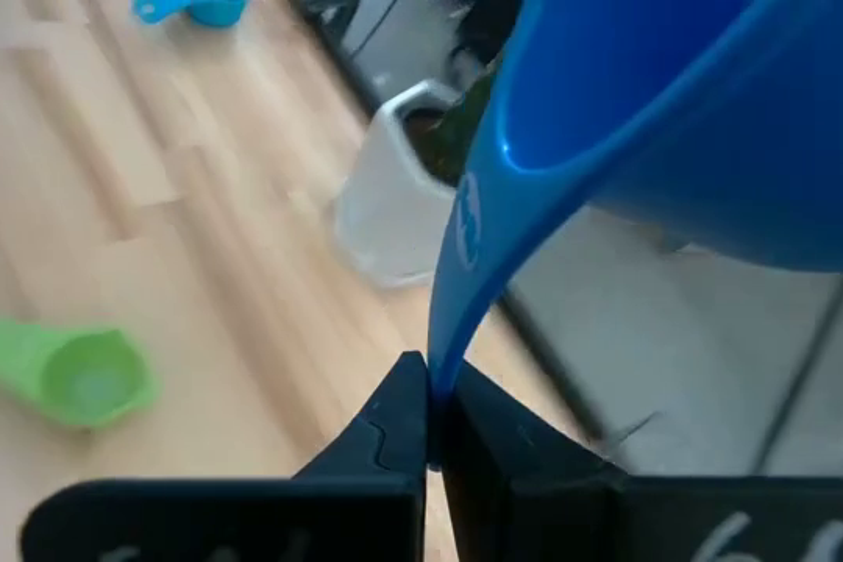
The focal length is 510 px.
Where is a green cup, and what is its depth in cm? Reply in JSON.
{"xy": [72, 372], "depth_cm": 32.0}
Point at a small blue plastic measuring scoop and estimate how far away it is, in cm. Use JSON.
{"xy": [690, 114], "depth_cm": 5.6}
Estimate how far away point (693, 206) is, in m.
0.072
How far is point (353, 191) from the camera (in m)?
0.461
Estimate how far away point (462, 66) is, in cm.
258.7
